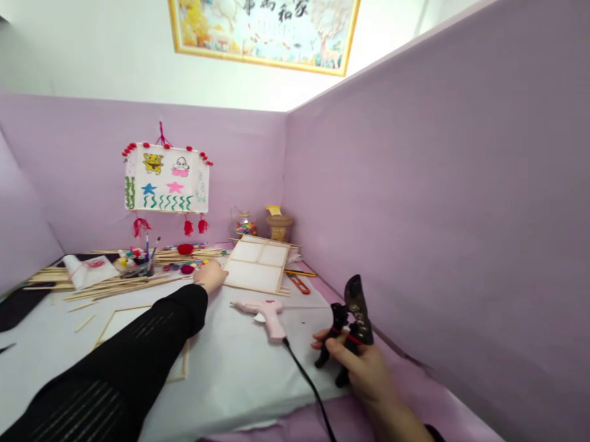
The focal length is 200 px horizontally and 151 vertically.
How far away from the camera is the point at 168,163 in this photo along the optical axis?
41.5cm

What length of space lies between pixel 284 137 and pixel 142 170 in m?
0.473

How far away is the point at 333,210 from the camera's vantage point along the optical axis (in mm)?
504

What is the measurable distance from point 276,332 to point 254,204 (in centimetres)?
52.4

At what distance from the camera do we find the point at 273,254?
602 millimetres

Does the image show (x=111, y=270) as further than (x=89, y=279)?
Yes

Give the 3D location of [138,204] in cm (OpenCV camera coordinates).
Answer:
(-34.7, -5.1, 39.3)

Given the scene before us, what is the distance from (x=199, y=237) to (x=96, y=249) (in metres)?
0.352

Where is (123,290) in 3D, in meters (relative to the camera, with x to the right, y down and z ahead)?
(-0.435, 0.238, 0.437)

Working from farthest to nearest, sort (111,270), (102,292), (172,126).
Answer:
(172,126)
(111,270)
(102,292)

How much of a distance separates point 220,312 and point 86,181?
669 millimetres

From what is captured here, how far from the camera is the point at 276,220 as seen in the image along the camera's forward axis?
2.142 feet

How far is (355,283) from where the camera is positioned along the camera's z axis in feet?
1.099

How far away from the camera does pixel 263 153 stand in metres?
0.686

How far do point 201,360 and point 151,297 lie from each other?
0.806 ft

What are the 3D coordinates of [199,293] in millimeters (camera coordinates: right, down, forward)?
(-180, 182, 351)

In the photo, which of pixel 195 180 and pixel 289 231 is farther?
pixel 289 231

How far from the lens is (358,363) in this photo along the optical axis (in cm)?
28.4

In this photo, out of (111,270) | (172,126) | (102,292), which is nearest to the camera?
(102,292)

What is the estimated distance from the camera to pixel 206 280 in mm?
403

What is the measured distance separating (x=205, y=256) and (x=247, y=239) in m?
0.166

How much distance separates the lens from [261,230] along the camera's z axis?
0.771 m
